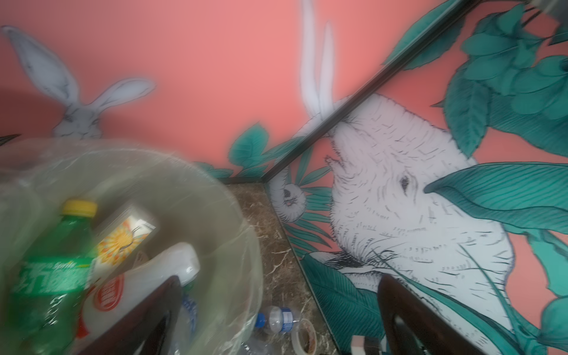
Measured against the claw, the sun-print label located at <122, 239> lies left.
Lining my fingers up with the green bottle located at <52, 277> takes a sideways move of 23.4 cm left.
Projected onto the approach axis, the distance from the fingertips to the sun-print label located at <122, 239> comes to 15.5 cm.
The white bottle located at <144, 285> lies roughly 25.1 cm from the fingertips.
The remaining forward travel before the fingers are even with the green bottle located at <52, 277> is 8.1 cm.
